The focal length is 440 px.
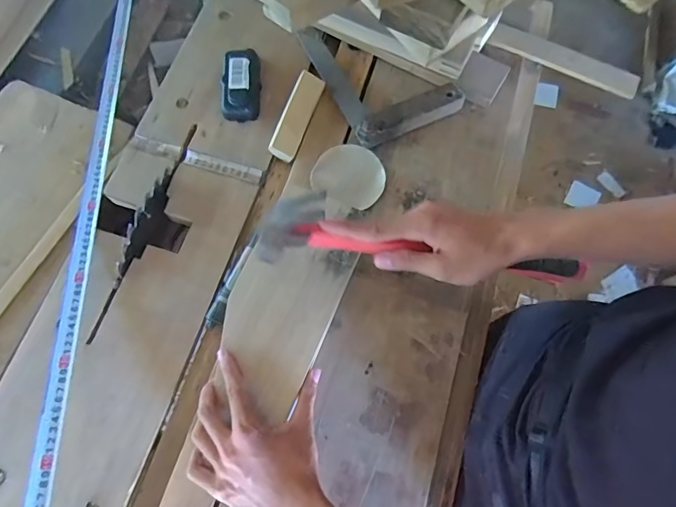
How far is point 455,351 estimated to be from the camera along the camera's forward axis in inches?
19.90

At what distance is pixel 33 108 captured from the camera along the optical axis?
0.64 m

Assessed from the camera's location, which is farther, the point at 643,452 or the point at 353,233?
the point at 353,233

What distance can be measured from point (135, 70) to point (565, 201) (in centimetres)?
136.7

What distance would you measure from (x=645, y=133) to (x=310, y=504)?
5.865ft

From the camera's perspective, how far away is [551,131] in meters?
1.57

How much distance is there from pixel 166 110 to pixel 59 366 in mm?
354

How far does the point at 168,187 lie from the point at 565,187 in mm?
1396

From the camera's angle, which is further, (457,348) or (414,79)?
(414,79)

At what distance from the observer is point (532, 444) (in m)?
0.38

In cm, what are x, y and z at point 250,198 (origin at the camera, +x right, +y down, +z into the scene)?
(-11.4, -7.1, 57.6)

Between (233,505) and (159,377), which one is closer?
(233,505)

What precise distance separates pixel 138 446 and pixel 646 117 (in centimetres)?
189.7

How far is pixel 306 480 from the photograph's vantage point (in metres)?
0.40

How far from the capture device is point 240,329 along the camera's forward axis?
1.570 feet

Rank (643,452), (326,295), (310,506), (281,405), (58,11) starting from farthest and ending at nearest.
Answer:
(58,11) > (326,295) > (281,405) > (310,506) > (643,452)

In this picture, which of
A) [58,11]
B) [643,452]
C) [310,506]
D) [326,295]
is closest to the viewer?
[643,452]

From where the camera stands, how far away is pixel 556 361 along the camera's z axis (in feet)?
1.30

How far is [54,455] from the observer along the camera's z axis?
448 millimetres

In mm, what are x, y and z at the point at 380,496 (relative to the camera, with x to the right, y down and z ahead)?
(45, 255, 464)

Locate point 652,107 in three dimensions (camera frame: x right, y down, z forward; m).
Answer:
(1.160, -0.541, 1.635)

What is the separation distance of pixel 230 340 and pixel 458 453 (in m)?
0.28

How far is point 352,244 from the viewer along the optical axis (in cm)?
41.3
